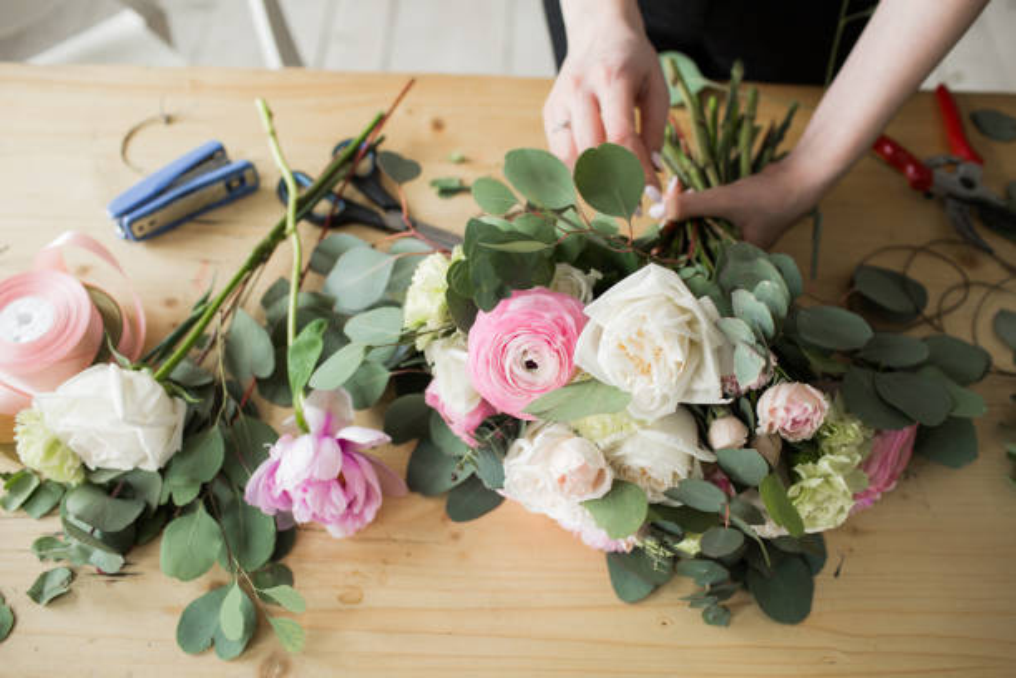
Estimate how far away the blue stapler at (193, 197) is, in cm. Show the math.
Edges: (115, 227), (252, 163)
True span parallel to the image plane ≈ 17.8 cm
Span in pixels = √((252 − 115)² + (227 − 163)²) = 151 px
Focal length ≈ 680 px
Depth = focal length × true span ÷ span in pixels = 680 × 17.8 ÷ 151 = 80.2 cm
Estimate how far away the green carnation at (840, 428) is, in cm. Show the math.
Edges: (843, 403), (822, 454)
True span parallel to the image plane ≈ 4.4 cm
Span in pixels = √((843 − 822)² + (454 − 403)²) = 55 px
Depth = focal length × true span ÷ span in pixels = 680 × 4.4 ÷ 55 = 54.4 cm
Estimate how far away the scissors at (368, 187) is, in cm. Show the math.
Edges: (309, 213), (460, 242)
True span parallel to the image plane ≈ 18.9 cm
Span in pixels = √((460 − 309)² + (242 − 213)²) = 154 px
Depth = focal length × true span ÷ span in pixels = 680 × 18.9 ÷ 154 = 83.5 cm
